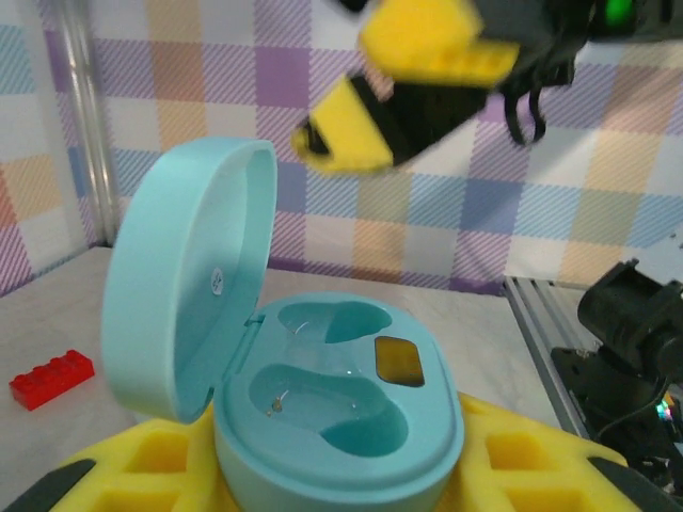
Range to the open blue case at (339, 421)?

Approximately 0.065 m.

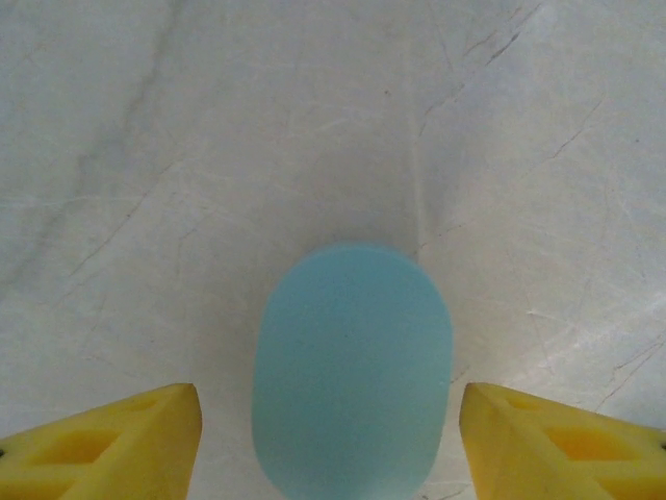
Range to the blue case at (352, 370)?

Approximately 0.082 m.

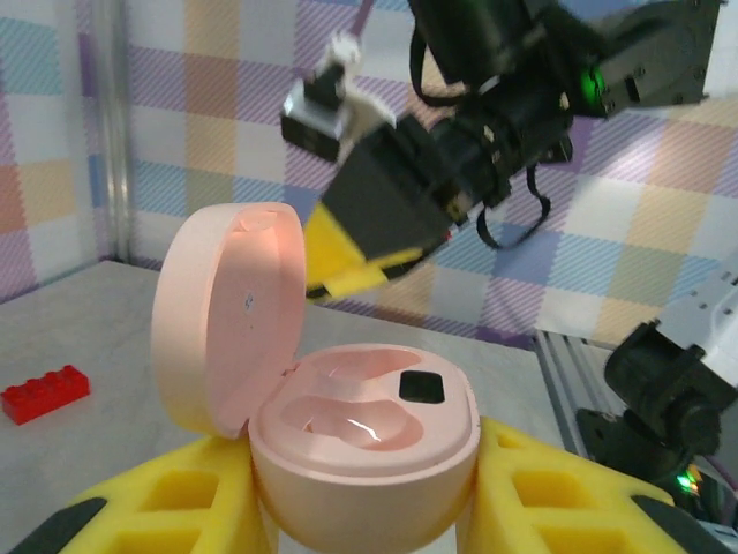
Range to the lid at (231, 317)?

Approximately 0.077 m.

